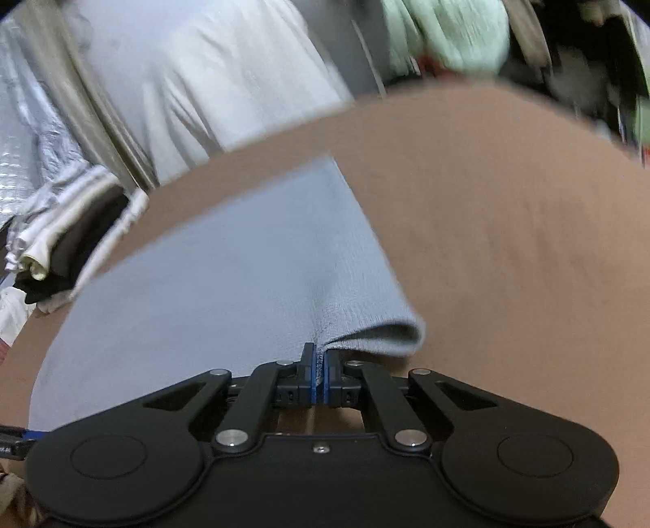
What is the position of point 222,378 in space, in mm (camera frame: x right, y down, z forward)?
(-32, 30, 88)

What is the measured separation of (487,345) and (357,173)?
0.267 metres

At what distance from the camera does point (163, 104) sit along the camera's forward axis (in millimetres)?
924

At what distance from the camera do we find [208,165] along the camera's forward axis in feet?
2.586

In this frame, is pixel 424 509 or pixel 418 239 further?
pixel 418 239

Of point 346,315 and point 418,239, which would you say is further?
point 418,239

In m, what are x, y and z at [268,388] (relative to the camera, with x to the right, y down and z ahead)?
(-0.015, 0.030, 0.081)

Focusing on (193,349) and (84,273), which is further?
(84,273)

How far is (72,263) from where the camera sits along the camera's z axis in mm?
487

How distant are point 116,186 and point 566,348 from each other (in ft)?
2.985

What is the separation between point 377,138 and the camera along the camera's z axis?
421 mm

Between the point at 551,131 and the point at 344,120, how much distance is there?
1.420 ft

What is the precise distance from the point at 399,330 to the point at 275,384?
8.1 cm

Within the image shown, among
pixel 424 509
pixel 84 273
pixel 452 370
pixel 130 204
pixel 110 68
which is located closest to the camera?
pixel 424 509

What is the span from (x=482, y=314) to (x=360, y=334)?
0.074 m

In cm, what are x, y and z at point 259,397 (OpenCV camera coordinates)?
(-1.7, 3.1, 7.4)

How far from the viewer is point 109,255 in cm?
58.1

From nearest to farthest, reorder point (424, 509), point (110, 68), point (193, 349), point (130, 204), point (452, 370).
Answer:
point (424, 509) < point (452, 370) < point (193, 349) < point (130, 204) < point (110, 68)

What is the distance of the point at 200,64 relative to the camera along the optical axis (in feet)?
2.657

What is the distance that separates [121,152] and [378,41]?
4.432ft

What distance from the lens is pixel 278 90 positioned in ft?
2.899

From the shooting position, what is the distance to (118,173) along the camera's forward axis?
48.10 inches

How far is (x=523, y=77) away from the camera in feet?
2.689
